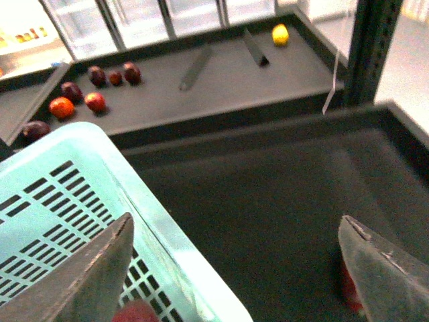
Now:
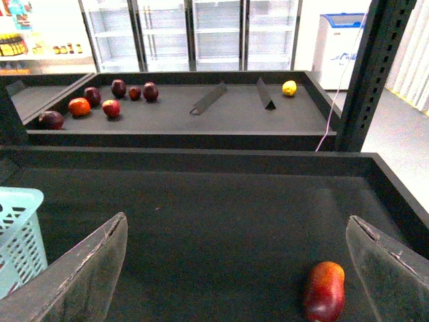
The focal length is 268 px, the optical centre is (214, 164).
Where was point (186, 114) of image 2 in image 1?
[175, 91]
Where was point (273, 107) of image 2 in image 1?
[267, 63]
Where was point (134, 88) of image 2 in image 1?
[114, 73]
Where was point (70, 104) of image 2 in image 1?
[51, 107]
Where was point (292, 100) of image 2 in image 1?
[286, 49]
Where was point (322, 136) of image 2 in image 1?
[328, 92]
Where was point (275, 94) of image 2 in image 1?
[266, 45]
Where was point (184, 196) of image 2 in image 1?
[195, 190]
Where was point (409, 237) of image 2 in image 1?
out of view
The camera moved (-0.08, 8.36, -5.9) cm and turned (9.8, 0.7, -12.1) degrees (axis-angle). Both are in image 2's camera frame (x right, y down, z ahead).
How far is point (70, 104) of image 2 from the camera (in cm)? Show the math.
In image 1: (51, 107)
Lens distortion: small
Corrected for the turn = (51, 107) rotated by (-9.8, -0.7, 12.1) degrees = (62, 121)
Disparity in y = 121 - 104 = 17 px
Pixels from centre = 121 - 164 = -43 px
Depth = (focal length · move down - pixels from centre · move ahead) / disparity = (268 · 8.36 - (-43) · (-5.9)) / 17 = (2240.48 - 253.7) / 17 = 1986.78 / 17 = 116.9 cm
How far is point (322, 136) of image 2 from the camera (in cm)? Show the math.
In image 1: (328, 92)
Lens distortion: small
Corrected for the turn = (328, 92) rotated by (-9.8, -0.7, 12.1) degrees = (329, 163)
Disparity in y = 163 - 136 = 27 px
Pixels from centre = 163 - 164 = -1 px
Depth = (focal length · move down - pixels from centre · move ahead) / disparity = (268 · 8.36 - (-1) · (-5.9)) / 27 = (2240.48 - 5.9) / 27 = 2234.58 / 27 = 82.8 cm
